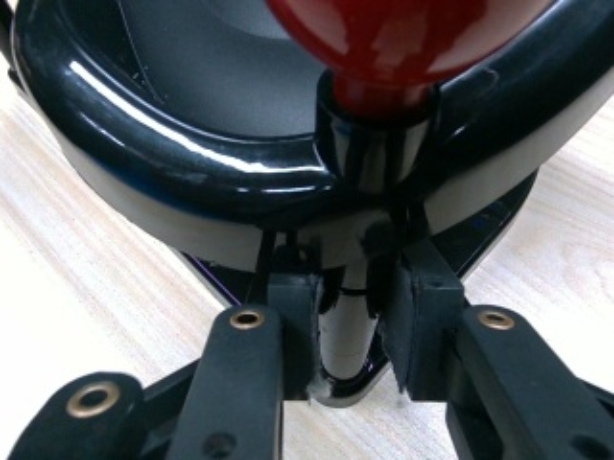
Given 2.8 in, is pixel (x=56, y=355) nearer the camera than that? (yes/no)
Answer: No.
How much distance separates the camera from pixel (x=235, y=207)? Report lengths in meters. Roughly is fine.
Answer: I'd say 0.07 m.
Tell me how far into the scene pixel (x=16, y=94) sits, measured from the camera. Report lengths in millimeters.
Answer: Somewhere near 248 mm.
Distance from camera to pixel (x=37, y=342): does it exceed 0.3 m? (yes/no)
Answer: No.
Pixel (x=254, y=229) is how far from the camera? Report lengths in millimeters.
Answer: About 70 mm.
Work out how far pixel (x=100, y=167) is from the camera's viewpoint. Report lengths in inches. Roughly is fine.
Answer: I'd estimate 3 in.
